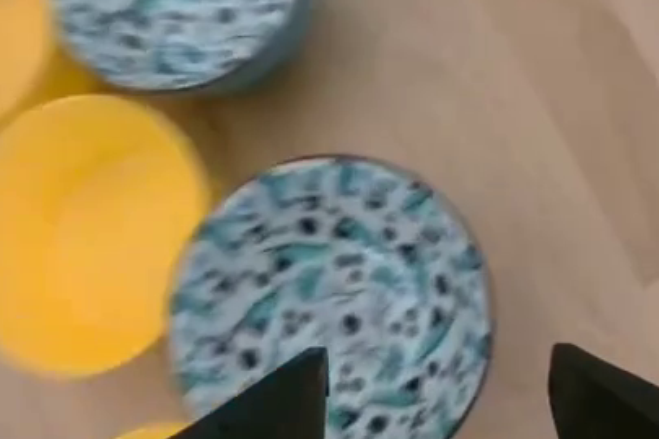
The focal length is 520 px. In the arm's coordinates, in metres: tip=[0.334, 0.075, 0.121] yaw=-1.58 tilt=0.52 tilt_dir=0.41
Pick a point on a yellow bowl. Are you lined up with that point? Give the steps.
Yellow bowl: at (85, 199)
Spot straight below the gripper: (461, 352)
Error right in the picture ~ -0.174 m
Error up in the picture ~ 0.066 m
Picture right, in the arm's axes = (cos(yaw), sin(yaw)) = (cos(-1.58), sin(-1.58)) = (-0.009, -1.000)
Picture up, in the arm's axes = (-sin(yaw), cos(yaw)) = (1.000, -0.009)
Move = error right * picture right + error up * picture up = -0.174 * (-0.009, -1.000) + 0.066 * (1.000, -0.009) = (0.068, 0.173) m
New position = tip + move = (0.334, 0.075) + (0.068, 0.173) = (0.402, 0.248) m
Distance to move = sqrt(0.068**2 + 0.173**2) = 0.186 m
Lined up (within 0.02 m)? 0.186 >= 0.02, so no
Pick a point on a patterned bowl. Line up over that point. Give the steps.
Patterned bowl: at (332, 262)
Spot straight below the gripper: (461, 352)
Error right in the picture ~ -0.055 m
Error up in the picture ~ 0.035 m
Picture right, in the arm's axes = (cos(yaw), sin(yaw)) = (cos(-1.58), sin(-1.58)) = (-0.009, -1.000)
Picture up, in the arm's axes = (-sin(yaw), cos(yaw)) = (1.000, -0.009)
Move = error right * picture right + error up * picture up = -0.055 * (-0.009, -1.000) + 0.035 * (1.000, -0.009) = (0.035, 0.055) m
New position = tip + move = (0.334, 0.075) + (0.035, 0.055) = (0.369, 0.130) m
Distance to move = sqrt(0.035**2 + 0.055**2) = 0.065 m
Lined up before the move (within 0.02 m)? 0.065 >= 0.02, so no
